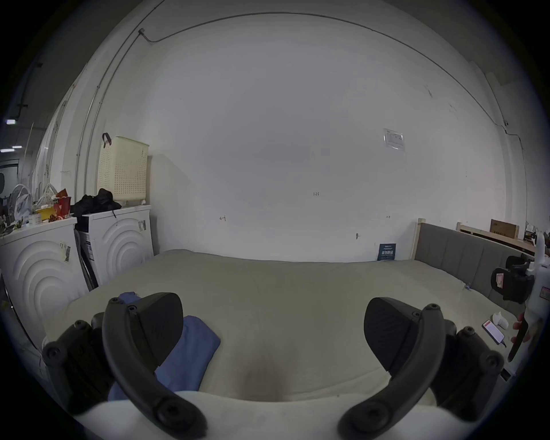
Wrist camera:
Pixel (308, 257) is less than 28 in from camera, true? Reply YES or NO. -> NO
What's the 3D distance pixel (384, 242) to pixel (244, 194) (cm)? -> About 113.4 cm
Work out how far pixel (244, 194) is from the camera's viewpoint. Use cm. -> About 108.6 cm
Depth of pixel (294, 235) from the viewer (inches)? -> About 43.7 in
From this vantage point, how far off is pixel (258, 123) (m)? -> About 1.006 m
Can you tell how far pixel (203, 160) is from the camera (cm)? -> About 105.8 cm
